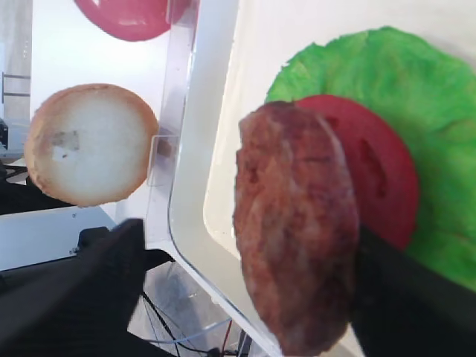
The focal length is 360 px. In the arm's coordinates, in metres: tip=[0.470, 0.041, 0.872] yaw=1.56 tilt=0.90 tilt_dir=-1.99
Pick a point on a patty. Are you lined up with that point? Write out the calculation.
Patty: pixel (297, 231)
Going straight down, the gripper lands at: (365, 212)
Error right in the picture ~ 0.027 m, after correcting for the viewing angle (in raw pixels, the point is left of the landing spot)
Error up in the picture ~ 0.009 m, after correcting for the viewing angle (in raw pixels, the point is below the landing spot)
Picture right, in the arm's axes = (cos(yaw), sin(yaw)) = (cos(1.56), sin(1.56)) = (0.011, 1.000)
Picture up, in the arm's axes = (-sin(yaw), cos(yaw)) = (-1.000, 0.011)
Move = error right * picture right + error up * picture up = 0.027 * (0.011, 1.000) + 0.009 * (-1.000, 0.011) = (-0.009, 0.027) m
Target = tip + move = (0.470, 0.041) + (-0.009, 0.027) = (0.461, 0.068) m
Distance to move = sqrt((-0.009)**2 + 0.027**2) = 0.028 m
Lined up (within 0.02 m)? 0.028 >= 0.02, so no
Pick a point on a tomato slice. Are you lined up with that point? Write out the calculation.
Tomato slice: pixel (383, 182)
Going straight down, the gripper lands at: (365, 212)
Error right in the picture ~ 0.025 m
Error up in the picture ~ 0.019 m
Picture right, in the arm's axes = (cos(yaw), sin(yaw)) = (cos(1.56), sin(1.56)) = (0.011, 1.000)
Picture up, in the arm's axes = (-sin(yaw), cos(yaw)) = (-1.000, 0.011)
Move = error right * picture right + error up * picture up = 0.025 * (0.011, 1.000) + 0.019 * (-1.000, 0.011) = (-0.019, 0.025) m
Target = tip + move = (0.470, 0.041) + (-0.019, 0.025) = (0.451, 0.066) m
Distance to move = sqrt((-0.019)**2 + 0.025**2) = 0.031 m
Lined up (within 0.02 m)? 0.031 >= 0.02, so no
